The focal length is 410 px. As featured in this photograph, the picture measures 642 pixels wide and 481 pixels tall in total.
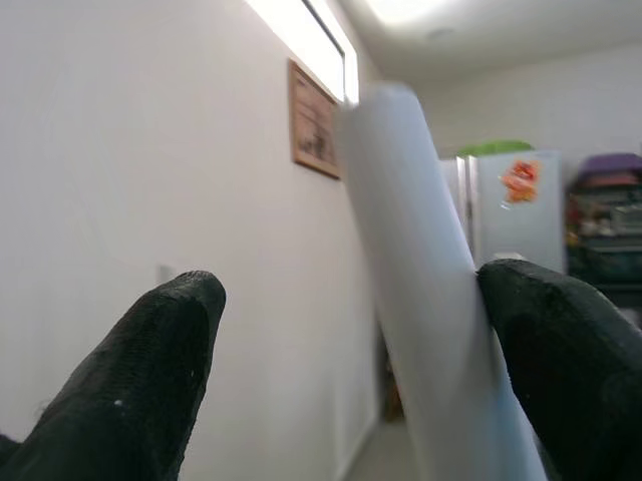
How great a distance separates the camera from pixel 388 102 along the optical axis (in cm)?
9.5

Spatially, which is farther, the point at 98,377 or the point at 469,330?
the point at 469,330

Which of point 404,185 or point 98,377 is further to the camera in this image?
point 404,185

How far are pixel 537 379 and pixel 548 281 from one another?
1.8 centimetres

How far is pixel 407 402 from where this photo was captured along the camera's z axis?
92 millimetres

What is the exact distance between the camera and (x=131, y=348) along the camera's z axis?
0.216ft

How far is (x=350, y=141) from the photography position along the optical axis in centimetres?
9.8

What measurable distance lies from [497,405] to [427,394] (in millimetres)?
15

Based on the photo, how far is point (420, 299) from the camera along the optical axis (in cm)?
9.0

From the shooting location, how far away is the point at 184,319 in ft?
0.25

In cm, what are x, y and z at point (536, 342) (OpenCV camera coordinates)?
(3.8, 1.8, 7.3)

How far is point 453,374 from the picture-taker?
0.09m

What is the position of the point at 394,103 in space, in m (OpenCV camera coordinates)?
(0.016, -0.032, 0.095)

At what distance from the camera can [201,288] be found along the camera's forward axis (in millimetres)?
85

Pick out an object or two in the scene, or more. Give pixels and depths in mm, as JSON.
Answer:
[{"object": "leg", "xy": [421, 300], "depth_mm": 90}]
